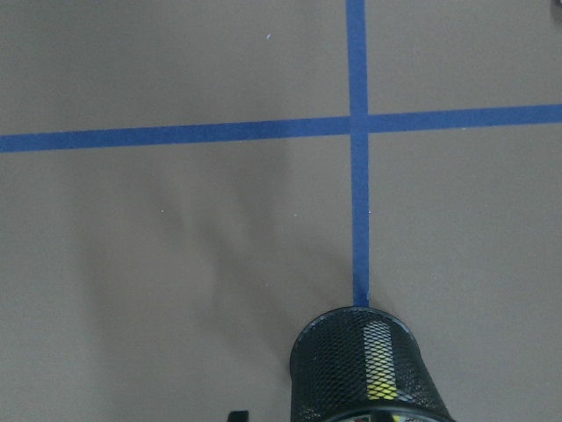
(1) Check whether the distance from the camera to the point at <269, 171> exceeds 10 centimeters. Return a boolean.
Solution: true
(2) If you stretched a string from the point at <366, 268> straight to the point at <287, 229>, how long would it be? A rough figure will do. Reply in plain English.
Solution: Roughly 5 centimeters.
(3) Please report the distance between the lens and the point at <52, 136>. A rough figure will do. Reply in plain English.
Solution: The camera is 24 centimeters from the point at <52, 136>.
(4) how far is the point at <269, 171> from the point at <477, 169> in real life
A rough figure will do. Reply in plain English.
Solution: Estimated: 12 centimeters.
